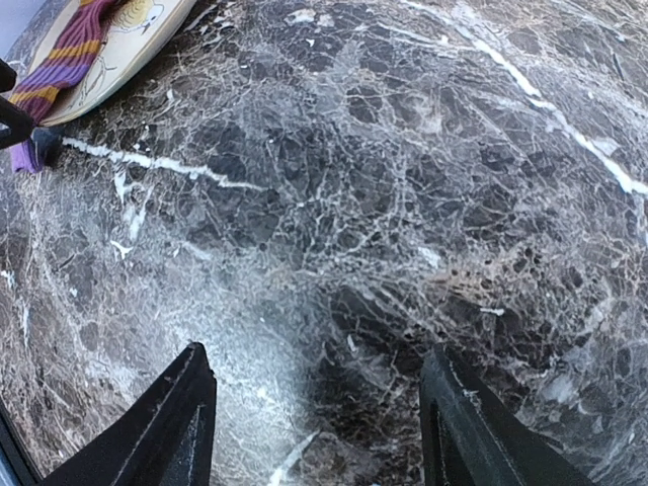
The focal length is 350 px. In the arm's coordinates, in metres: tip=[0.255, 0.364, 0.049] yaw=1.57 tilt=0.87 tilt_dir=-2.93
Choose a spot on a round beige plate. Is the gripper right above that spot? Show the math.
Round beige plate: at (145, 24)
Going straight down, the gripper lands at: (345, 355)
Gap right in the picture ≈ -0.123 m
Gap up in the picture ≈ 0.191 m
Picture right, in the arm's axes = (cos(yaw), sin(yaw)) = (cos(1.57), sin(1.57)) = (0.001, 1.000)
Picture up, in the arm's axes = (-sin(yaw), cos(yaw)) = (-1.000, 0.001)
Move = gap right × picture right + gap up × picture up = -0.123 × (0.001, 1.000) + 0.191 × (-1.000, 0.001) = (-0.191, -0.123) m
Target = tip + move = (0.255, 0.364) + (-0.191, -0.123) = (0.064, 0.241) m
Distance to move = √((-0.191)² + (-0.123)²) = 0.227 m
Lined up (within 0.02 m)? 0.227 ≥ 0.02, so no
